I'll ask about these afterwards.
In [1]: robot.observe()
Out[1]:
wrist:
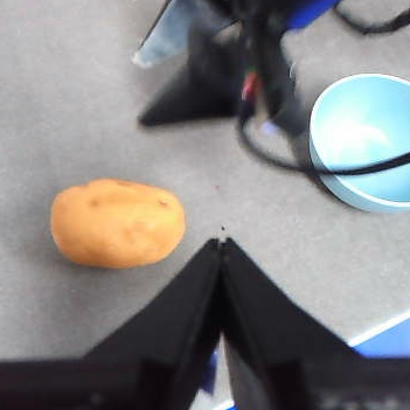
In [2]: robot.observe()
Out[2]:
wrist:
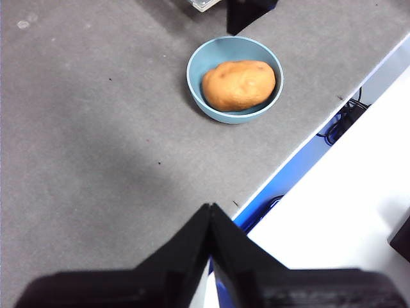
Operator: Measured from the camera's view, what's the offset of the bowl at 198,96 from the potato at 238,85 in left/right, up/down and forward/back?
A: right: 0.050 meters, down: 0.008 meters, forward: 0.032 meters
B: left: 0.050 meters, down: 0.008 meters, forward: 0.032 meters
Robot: B
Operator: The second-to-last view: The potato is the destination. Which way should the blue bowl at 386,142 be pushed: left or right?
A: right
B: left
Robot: B
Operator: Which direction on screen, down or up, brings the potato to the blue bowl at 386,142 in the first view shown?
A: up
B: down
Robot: A
